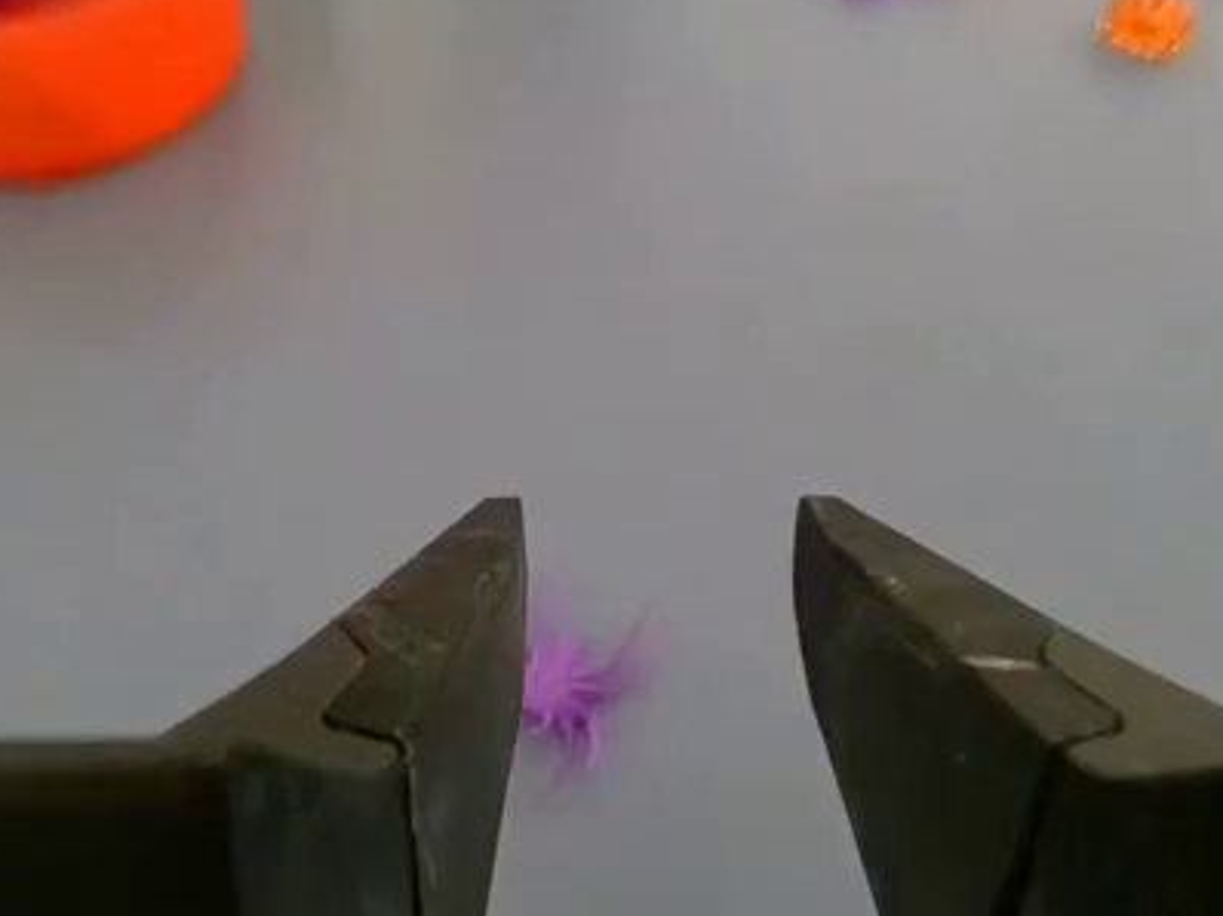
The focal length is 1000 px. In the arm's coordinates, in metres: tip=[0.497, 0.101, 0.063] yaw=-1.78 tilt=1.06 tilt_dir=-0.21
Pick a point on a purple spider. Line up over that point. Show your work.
Purple spider: pixel (576, 683)
Going straight down, the gripper lands at: (626, 757)
Offset right in the picture ≈ -0.008 m
Offset up in the picture ≈ 0.012 m
Picture right, in the arm's axes = (cos(yaw), sin(yaw)) = (cos(-1.78), sin(-1.78)) = (-0.208, -0.978)
Picture up, in the arm's axes = (-sin(yaw), cos(yaw)) = (0.978, -0.208)
Move = offset right × picture right + offset up × picture up = -0.008 × (-0.208, -0.978) + 0.012 × (0.978, -0.208) = (0.013, 0.005) m
New position = tip + move = (0.497, 0.101) + (0.013, 0.005) = (0.510, 0.106) m
Length of the move = √(0.013² + 0.005²) = 0.014 m
Lined up before moving (within 0.02 m)? 0.014 < 0.02, so yes
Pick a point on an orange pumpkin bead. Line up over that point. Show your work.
Orange pumpkin bead: pixel (1147, 16)
Going straight down, the gripper lands at: (626, 757)
Offset right in the picture ≈ 0.160 m
Offset up in the picture ≈ 0.211 m
Picture right, in the arm's axes = (cos(yaw), sin(yaw)) = (cos(-1.78), sin(-1.78)) = (-0.208, -0.978)
Picture up, in the arm's axes = (-sin(yaw), cos(yaw)) = (0.978, -0.208)
Move = offset right × picture right + offset up × picture up = 0.160 × (-0.208, -0.978) + 0.211 × (0.978, -0.208) = (0.173, -0.200) m
New position = tip + move = (0.497, 0.101) + (0.173, -0.200) = (0.670, -0.099) m
Length of the move = √(0.173² + (-0.200)²) = 0.264 m
Lined up before moving (within 0.02 m)? 0.264 ≥ 0.02, so no
